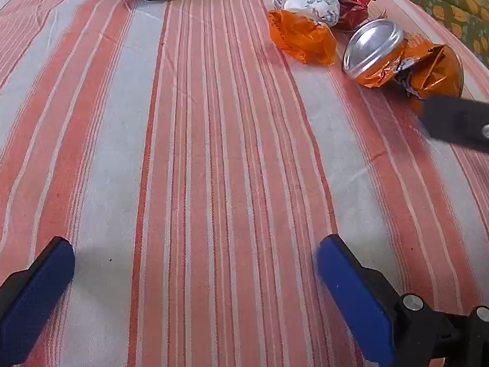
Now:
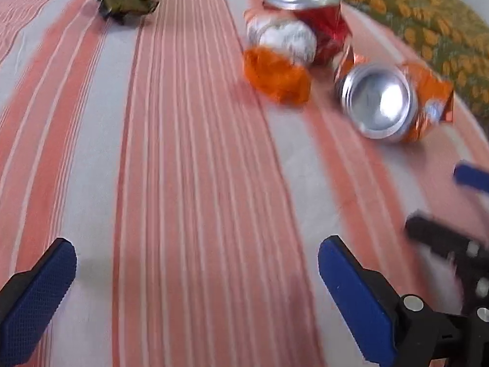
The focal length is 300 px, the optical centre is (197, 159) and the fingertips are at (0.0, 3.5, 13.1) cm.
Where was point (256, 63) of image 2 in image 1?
[281, 24]
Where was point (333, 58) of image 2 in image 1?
[358, 23]
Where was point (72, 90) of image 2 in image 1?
[103, 58]
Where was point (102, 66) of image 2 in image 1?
[132, 36]
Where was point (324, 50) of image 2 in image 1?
[349, 14]
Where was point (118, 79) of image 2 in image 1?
[146, 47]
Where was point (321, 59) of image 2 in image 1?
[346, 23]
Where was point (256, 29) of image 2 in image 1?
out of view
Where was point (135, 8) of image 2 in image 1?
out of view
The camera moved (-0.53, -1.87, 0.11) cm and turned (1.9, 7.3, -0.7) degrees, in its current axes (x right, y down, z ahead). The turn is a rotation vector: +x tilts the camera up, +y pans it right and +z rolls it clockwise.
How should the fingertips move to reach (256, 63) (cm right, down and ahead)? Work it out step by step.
Same point in image 1: (281, 24)
Lens distortion: too large to triangulate
Depth by eye ≈ 18.0 cm
Right of the camera ≈ 3.8 cm
Down from the camera ≈ -6.0 cm
From the fingertips = (right, down, depth) − fingertips = (3.8, -6.0, 18.0) − (0.0, 3.5, 13.1) = (3.8, -9.5, 4.9) cm
Would the fingertips close on that exact spot? no
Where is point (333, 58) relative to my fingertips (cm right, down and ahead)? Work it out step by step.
Same point in image 1: (358, 23)
Lens distortion: too large to triangulate
Depth by eye ≈ 24.6 cm
Right of the camera ≈ 12.6 cm
Down from the camera ≈ -9.3 cm
From the fingertips = (right, down, depth) − fingertips = (12.6, -9.3, 24.6) − (0.0, 3.5, 13.1) = (12.6, -12.8, 11.5) cm
Would the fingertips close on that exact spot? no
